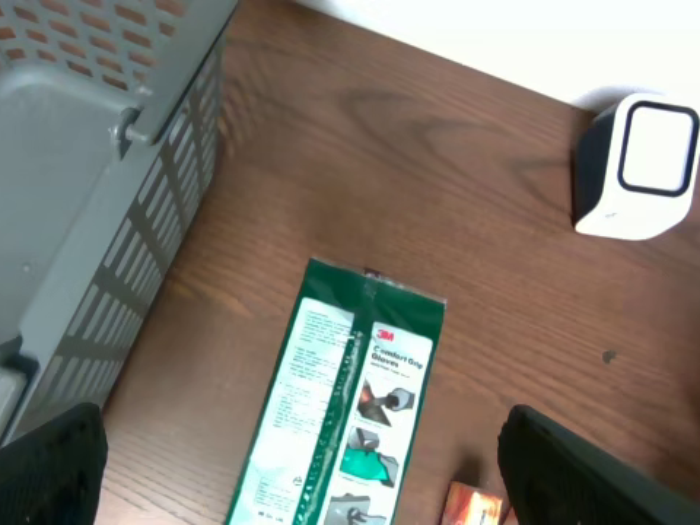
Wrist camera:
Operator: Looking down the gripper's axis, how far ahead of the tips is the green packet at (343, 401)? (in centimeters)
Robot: 25.1 centimeters.
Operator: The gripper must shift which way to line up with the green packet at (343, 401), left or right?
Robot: Right.
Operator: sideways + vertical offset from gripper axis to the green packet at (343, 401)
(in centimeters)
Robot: Right 3.9 centimeters, down 22.2 centimeters.
